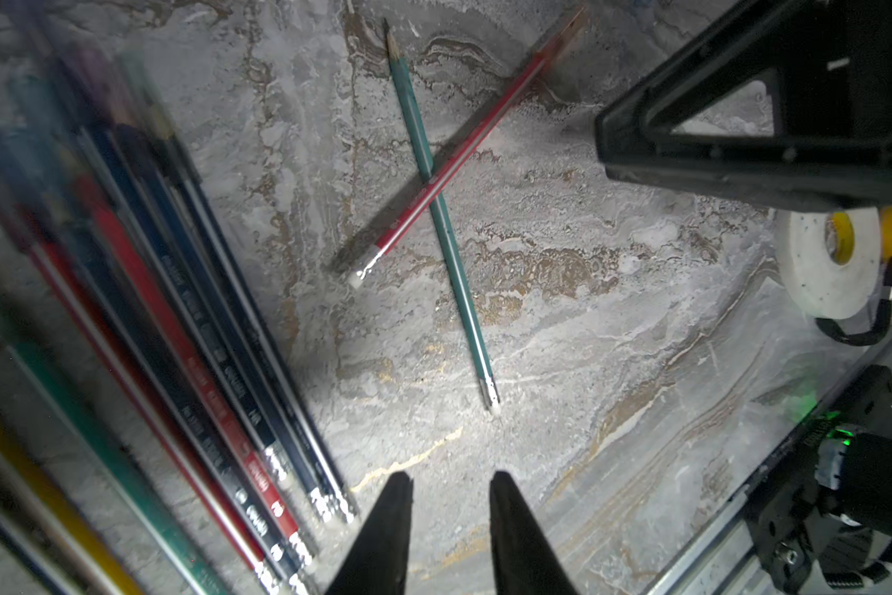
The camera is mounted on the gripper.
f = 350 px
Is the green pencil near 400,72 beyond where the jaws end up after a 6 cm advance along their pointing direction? yep
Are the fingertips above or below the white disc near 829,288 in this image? below
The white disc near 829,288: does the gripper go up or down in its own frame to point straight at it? down
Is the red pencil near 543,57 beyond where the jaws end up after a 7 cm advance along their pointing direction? yep
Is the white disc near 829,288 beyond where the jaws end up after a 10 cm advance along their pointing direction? yep
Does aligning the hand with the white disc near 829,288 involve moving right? yep
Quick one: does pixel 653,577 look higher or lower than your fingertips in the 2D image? lower
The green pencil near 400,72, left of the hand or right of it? left
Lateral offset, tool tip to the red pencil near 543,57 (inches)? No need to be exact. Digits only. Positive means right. 2
